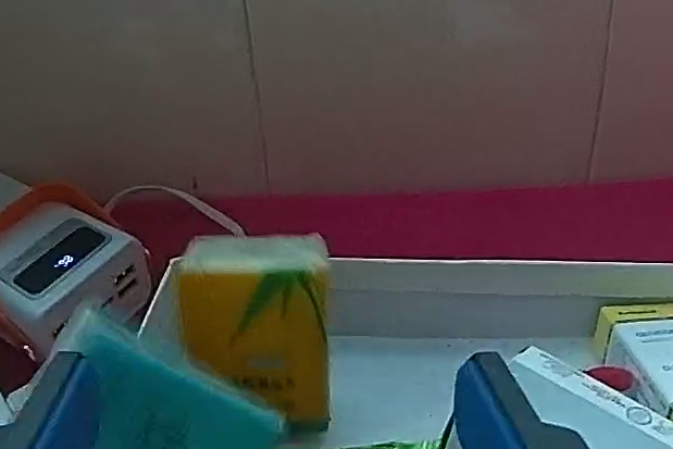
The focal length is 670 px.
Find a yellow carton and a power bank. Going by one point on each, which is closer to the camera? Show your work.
Yellow carton: at (258, 326), depth ≈ 20.9 cm
Power bank: at (35, 261), depth ≈ 28.3 cm
Depths: 20.9 < 28.3
Answer: yellow carton
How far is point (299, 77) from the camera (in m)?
0.343
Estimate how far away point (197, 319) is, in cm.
20.9
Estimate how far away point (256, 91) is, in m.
0.348
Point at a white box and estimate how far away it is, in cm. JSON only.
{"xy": [502, 283], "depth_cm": 26.6}
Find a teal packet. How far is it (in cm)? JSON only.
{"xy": [165, 435], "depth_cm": 17.0}
